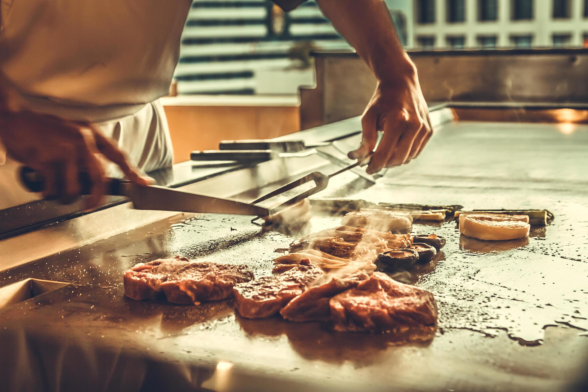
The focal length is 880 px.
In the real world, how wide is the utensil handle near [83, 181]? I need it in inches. About 1.1 inches.
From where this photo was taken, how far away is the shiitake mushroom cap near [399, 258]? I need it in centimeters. About 114.6 centimeters.
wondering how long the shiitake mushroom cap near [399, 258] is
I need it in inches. About 2.1 inches.
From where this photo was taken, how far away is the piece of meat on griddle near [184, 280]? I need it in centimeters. About 106.0 centimeters.
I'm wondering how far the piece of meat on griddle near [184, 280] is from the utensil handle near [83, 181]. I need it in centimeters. About 18.9 centimeters.
